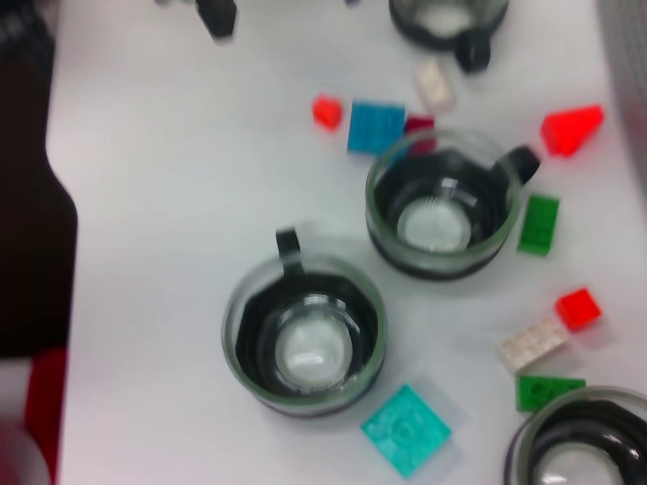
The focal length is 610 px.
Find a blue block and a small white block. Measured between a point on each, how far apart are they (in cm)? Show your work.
Blue block: pixel (405, 429), depth ≈ 30.4 cm
Small white block: pixel (544, 335), depth ≈ 32.0 cm
Offset in the image plane ≈ 8.6 cm
Depth offset = 32.0 − 30.4 = 1.6 cm
Distance = √(offset in the image plane² + depth offset²) = √(8.6² + 1.6²) = 8.7 cm
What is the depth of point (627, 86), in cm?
34.9
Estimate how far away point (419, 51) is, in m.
0.419
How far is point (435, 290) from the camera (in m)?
0.342
